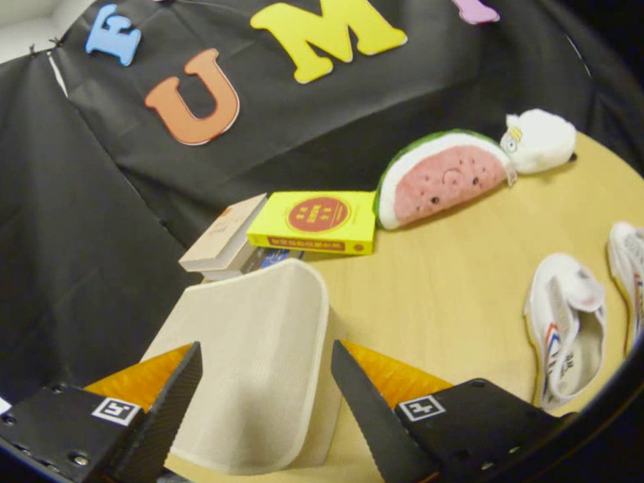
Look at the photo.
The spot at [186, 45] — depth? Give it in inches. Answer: Approximately 21.0 in.
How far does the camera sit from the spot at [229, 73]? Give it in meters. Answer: 0.603 m, roughly.
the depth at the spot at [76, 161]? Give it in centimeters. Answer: Its depth is about 66.1 cm.
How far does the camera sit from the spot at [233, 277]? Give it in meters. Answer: Around 0.585 m.
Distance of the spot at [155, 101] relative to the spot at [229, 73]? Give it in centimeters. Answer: Looks like 29.6 cm.
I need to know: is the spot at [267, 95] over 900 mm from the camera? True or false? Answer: False
